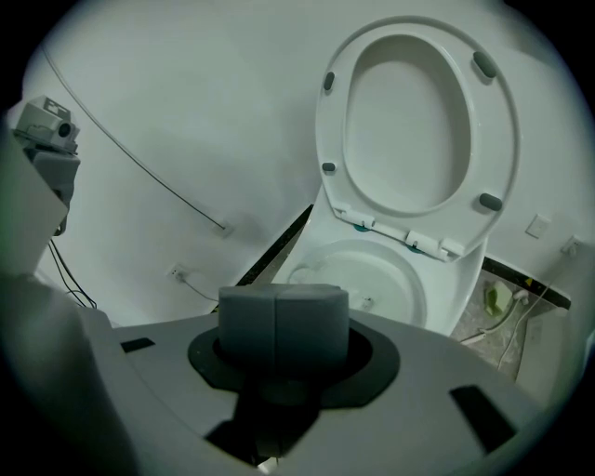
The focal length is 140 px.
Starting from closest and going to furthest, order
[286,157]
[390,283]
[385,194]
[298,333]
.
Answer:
[298,333] < [385,194] < [390,283] < [286,157]

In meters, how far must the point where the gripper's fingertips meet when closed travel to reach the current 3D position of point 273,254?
0.865

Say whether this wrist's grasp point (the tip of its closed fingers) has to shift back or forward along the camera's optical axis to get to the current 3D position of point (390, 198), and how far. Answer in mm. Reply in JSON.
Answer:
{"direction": "forward", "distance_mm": 144}

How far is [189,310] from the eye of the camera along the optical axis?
63.8cm

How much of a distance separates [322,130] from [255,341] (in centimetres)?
37.2

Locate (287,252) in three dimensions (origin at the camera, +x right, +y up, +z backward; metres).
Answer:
(-0.070, -0.116, -0.985)

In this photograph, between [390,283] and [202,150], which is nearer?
[390,283]

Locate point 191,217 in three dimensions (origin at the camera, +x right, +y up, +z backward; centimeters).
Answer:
(-49.6, 8.9, -55.6)

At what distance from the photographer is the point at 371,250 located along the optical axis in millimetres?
347

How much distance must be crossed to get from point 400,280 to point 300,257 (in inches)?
10.45

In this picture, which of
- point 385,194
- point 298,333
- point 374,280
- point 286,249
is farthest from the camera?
point 286,249

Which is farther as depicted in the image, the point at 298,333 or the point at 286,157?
the point at 286,157

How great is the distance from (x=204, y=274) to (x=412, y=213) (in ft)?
2.913

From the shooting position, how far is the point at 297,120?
68.8 centimetres

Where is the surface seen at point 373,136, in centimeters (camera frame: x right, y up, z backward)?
(14.8, 19.6, -21.9)

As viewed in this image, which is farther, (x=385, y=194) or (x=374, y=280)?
(x=374, y=280)

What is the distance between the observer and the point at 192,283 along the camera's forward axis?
2.066ft

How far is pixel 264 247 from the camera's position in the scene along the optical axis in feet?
2.937

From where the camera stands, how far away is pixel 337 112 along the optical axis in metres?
0.225

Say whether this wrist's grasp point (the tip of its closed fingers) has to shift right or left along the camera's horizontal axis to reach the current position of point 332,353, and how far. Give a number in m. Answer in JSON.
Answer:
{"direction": "right", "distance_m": 0.025}

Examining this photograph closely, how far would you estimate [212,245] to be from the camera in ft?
2.177

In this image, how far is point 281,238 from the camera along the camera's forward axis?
3.160 feet

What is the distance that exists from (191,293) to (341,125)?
95.6 centimetres

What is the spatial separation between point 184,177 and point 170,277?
0.491 metres

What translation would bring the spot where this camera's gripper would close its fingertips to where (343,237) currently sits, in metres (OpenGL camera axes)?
(0.131, 0.049, -0.260)

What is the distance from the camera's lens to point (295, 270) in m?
0.365

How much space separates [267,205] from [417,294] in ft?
2.616
